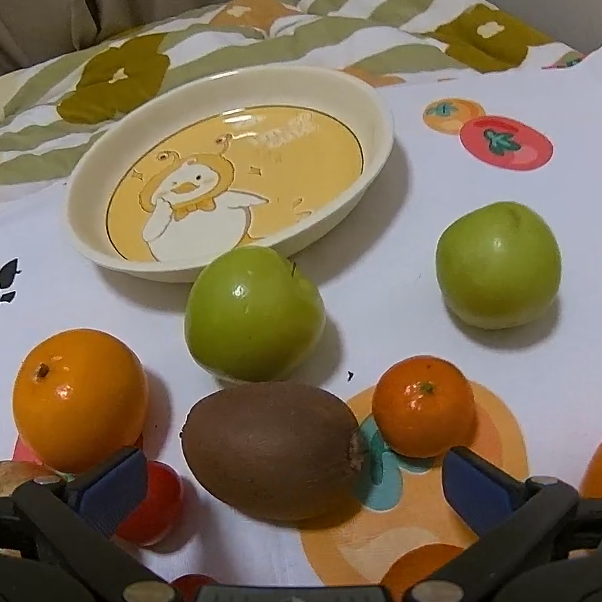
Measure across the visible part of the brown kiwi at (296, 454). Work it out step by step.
Real size ≈ 6.4 cm
Opposite edges: (185, 459), (365, 452)
Size in the image = sqrt((365 - 185)^2 + (459 - 452)^2) = 180 px
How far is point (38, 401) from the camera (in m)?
0.171
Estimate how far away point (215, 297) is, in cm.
18.0
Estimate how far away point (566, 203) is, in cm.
23.4
